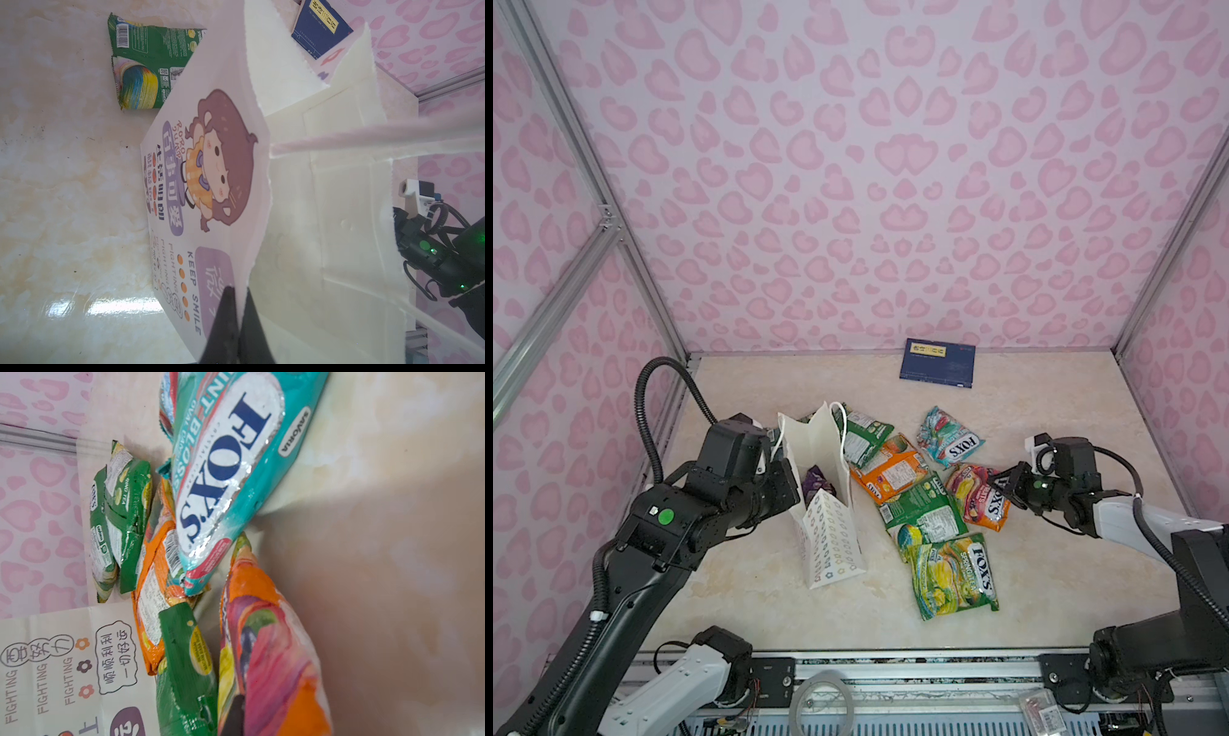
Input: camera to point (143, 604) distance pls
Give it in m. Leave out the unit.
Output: 0.267
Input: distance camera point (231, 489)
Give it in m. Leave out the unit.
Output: 0.143
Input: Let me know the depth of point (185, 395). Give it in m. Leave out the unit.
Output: 0.163
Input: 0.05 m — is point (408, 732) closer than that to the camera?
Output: No
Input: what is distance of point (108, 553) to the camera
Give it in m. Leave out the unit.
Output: 0.374
